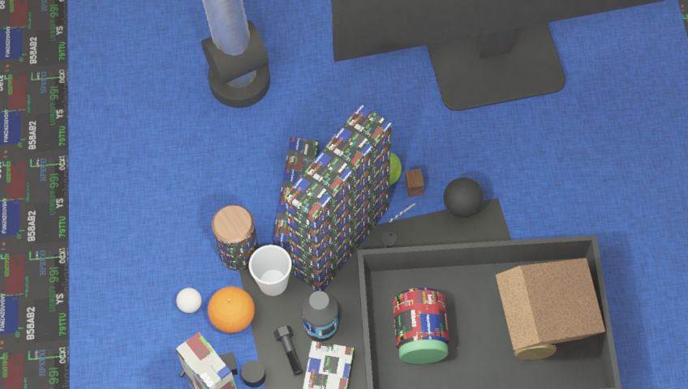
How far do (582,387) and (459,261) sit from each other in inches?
10.96

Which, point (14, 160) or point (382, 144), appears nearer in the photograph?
point (382, 144)

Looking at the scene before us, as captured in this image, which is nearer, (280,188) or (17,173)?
(280,188)

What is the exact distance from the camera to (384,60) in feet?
7.527

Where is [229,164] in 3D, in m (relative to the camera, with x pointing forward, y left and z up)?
(2.208, 0.195, 0.052)

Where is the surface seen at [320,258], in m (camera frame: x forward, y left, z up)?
(1.982, 0.035, -0.098)

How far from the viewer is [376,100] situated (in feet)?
7.411

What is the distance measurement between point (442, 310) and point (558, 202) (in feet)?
1.005

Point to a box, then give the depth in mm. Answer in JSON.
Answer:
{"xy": [549, 303], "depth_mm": 1937}

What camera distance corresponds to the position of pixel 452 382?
2.030 meters

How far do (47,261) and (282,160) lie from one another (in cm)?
112.5

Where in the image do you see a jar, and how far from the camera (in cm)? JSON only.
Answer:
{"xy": [420, 326], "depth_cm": 198.6}

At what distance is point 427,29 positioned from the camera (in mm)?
2141

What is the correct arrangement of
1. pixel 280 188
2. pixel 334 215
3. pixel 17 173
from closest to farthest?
1. pixel 334 215
2. pixel 280 188
3. pixel 17 173

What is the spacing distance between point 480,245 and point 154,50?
0.696 metres

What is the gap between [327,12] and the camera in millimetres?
2340

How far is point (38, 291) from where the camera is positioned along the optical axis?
309.5 cm

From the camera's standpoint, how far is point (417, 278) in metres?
2.108

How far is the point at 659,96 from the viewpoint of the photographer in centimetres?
225.5
